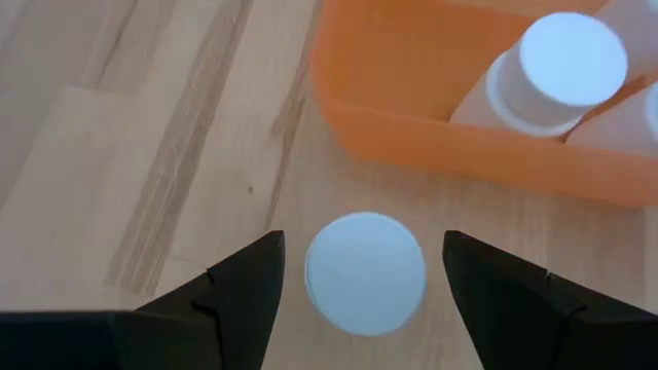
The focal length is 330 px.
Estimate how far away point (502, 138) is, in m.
0.122
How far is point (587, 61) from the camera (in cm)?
11.2
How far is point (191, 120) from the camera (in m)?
0.188
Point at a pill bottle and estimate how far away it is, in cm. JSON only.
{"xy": [366, 272], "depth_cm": 10.1}
